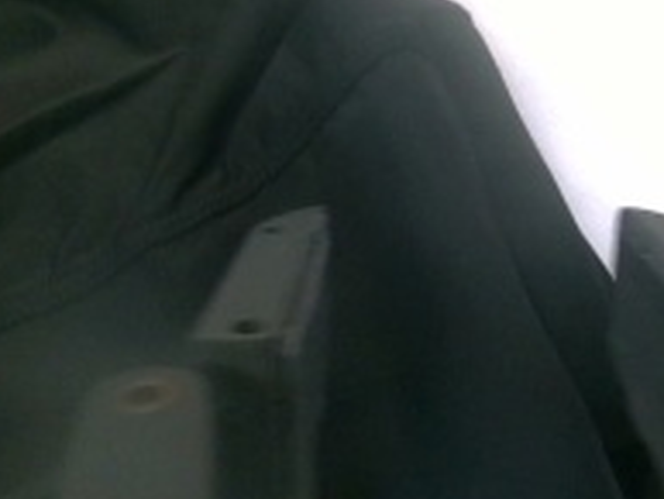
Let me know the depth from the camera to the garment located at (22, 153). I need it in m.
Approx. 0.195 metres.
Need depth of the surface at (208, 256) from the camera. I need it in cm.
Approx. 17.2 centimetres.
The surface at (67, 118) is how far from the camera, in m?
Approx. 0.195 metres.
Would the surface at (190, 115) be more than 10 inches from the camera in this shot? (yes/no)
No.
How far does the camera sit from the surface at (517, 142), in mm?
Approx. 166 millimetres.
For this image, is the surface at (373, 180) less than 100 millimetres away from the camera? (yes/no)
No.
